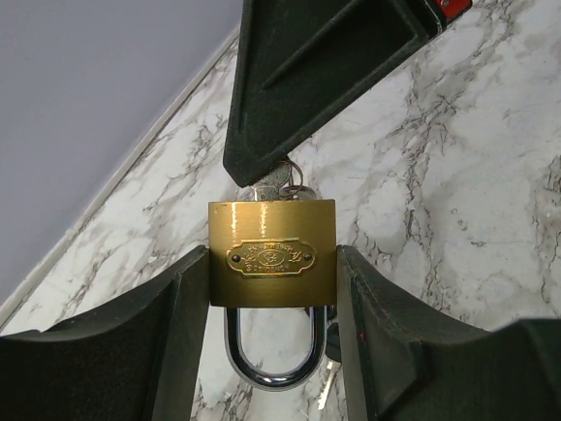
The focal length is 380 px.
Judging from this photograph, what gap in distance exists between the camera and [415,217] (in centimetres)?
33.4

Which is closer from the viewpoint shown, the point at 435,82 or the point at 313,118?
the point at 313,118

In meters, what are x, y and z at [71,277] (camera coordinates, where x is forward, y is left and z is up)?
(0.461, 0.251, -0.081)

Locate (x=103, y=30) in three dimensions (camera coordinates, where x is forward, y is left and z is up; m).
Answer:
(0.519, 0.242, 0.245)

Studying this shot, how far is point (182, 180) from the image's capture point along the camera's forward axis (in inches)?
19.16

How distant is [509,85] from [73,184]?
552 mm

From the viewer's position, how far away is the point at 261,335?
32.6 cm

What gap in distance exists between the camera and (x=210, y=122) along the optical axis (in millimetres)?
541

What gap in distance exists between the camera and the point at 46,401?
2.12 inches

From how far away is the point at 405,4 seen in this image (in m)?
0.112

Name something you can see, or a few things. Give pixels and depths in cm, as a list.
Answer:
- silver key (274, 178): 14.8 cm
- brass padlock (273, 251): 13.6 cm

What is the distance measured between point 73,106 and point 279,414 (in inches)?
18.11

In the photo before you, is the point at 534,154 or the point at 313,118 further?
the point at 534,154

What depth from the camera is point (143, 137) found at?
0.587 m

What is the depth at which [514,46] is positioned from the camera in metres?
0.407

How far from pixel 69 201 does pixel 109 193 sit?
2.09 inches

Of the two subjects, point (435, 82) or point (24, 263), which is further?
point (24, 263)

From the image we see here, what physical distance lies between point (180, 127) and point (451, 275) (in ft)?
1.394
